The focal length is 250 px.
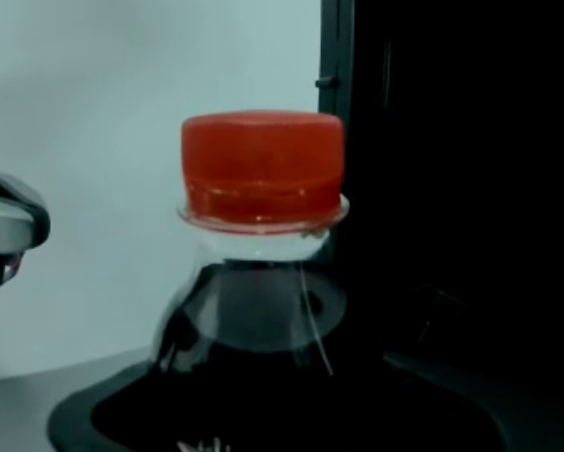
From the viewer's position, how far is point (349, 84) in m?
0.168

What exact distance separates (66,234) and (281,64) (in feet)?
1.824

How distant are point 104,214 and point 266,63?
0.446m

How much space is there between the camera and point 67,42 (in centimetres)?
29.4

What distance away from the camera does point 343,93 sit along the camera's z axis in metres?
0.174

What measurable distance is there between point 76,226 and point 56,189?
0.253 feet

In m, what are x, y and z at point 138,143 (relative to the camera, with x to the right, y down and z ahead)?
(-0.261, -0.152, 0.415)

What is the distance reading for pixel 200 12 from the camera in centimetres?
39.0

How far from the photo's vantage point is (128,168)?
419 millimetres

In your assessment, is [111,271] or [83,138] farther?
[111,271]

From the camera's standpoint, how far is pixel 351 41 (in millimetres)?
156

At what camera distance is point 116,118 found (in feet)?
1.252

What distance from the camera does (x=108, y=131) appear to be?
38.1 cm

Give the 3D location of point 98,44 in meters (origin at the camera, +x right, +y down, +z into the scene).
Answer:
(-0.312, -0.314, 0.323)

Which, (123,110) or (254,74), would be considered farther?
(254,74)

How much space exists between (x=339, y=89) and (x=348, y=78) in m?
0.011
